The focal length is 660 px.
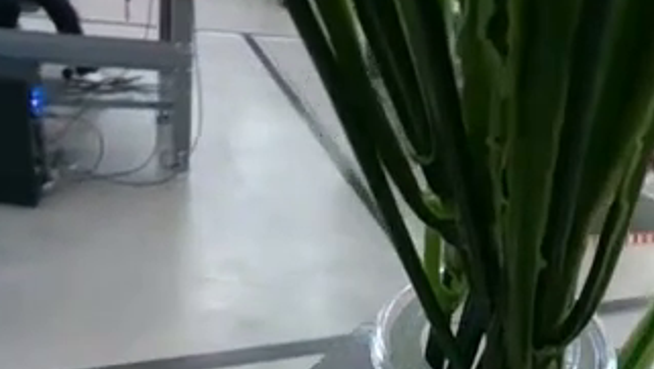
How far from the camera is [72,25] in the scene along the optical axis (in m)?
2.851

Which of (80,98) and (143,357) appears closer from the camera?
(143,357)

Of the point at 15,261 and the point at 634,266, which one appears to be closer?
the point at 15,261

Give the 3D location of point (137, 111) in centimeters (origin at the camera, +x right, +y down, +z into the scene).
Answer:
(-95.4, -36.5, 360.6)

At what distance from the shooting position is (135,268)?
7.911 feet

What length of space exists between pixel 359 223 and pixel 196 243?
27.36 inches

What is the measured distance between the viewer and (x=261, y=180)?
10.287ft

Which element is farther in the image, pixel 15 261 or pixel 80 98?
pixel 80 98

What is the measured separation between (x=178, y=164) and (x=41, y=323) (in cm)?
120.9

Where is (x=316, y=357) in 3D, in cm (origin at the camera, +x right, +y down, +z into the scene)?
(-2.9, 54.2, 204.6)

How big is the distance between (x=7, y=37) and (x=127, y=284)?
1.049 m

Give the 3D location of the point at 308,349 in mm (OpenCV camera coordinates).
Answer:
(-55, 526, 2090)

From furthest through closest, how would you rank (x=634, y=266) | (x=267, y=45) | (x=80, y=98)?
(x=267, y=45) > (x=80, y=98) > (x=634, y=266)

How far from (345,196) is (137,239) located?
94.9cm

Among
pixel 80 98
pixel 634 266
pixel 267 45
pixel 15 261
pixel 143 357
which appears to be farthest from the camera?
pixel 267 45

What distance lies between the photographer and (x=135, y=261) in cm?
245.0

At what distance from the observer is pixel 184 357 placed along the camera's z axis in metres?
2.010

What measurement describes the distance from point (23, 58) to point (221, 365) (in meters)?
1.441

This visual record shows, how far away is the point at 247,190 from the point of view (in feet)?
9.963

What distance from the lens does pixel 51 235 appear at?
100.17 inches

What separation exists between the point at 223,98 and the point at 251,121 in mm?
355

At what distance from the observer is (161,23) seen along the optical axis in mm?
3027

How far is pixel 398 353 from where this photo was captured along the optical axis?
8.6 centimetres
